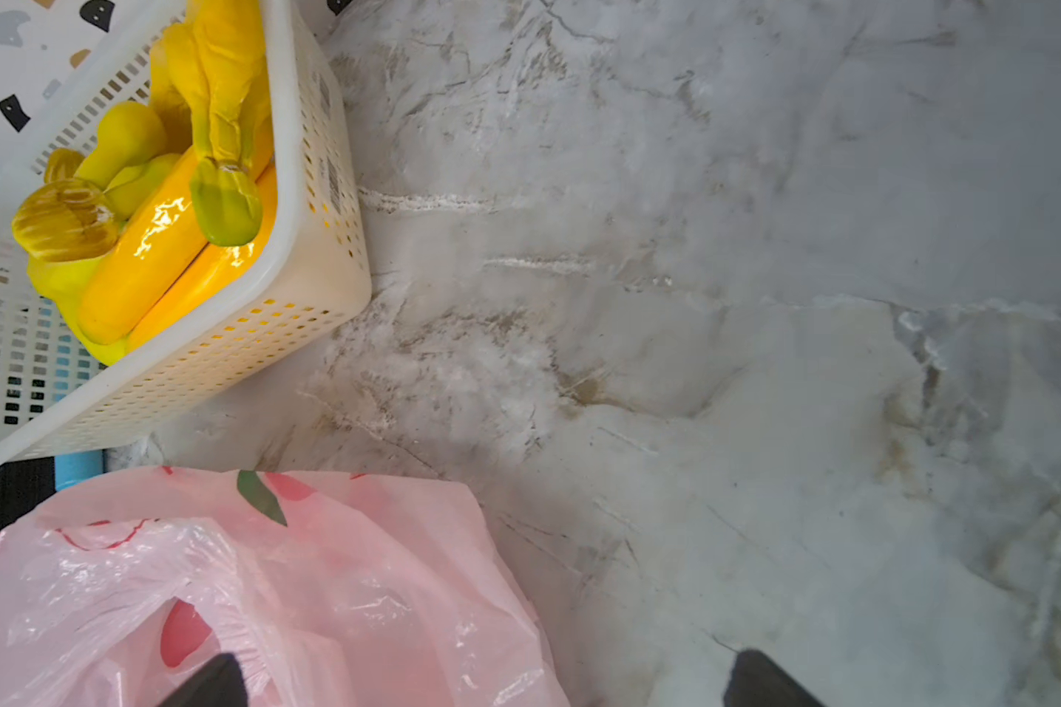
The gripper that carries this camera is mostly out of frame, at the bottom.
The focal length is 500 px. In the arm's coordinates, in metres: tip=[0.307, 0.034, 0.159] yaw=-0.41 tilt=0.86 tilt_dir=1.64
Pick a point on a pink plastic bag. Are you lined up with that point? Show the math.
Pink plastic bag: pixel (14, 649)
Going straight down, the gripper lands at: (648, 605)
Error right in the picture ~ -0.238 m
Error up in the picture ~ -0.019 m
Picture right, in the arm's axes = (cos(yaw), sin(yaw)) = (cos(-0.41), sin(-0.41)) = (0.917, -0.399)
Picture up, in the arm's axes = (-sin(yaw), cos(yaw)) = (0.399, 0.917)
Move = error right * picture right + error up * picture up = -0.238 * (0.917, -0.399) + (-0.019) * (0.399, 0.917) = (-0.226, 0.078) m
Target = tip + move = (0.307, 0.034) + (-0.226, 0.078) = (0.081, 0.112) m
Distance to move = sqrt((-0.226)**2 + 0.078**2) = 0.239 m
Lined up (within 0.02 m)? 0.239 >= 0.02, so no
